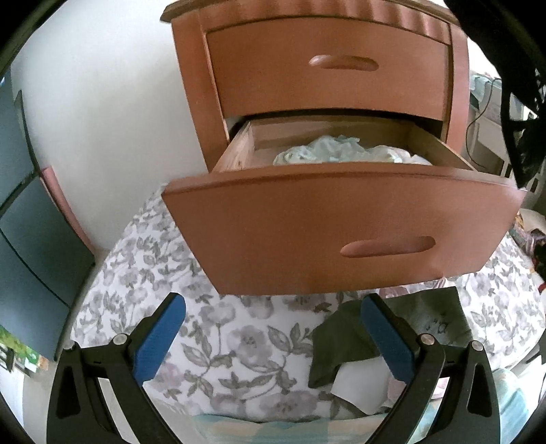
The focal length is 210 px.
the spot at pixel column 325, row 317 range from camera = 32.1 centimetres
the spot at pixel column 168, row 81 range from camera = 51.8 centimetres
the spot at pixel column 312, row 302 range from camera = 34.5 centimetres
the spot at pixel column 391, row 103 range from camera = 23.6 centimetres
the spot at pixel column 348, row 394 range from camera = 19.5 centimetres
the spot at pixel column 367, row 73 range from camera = 21.1 centimetres
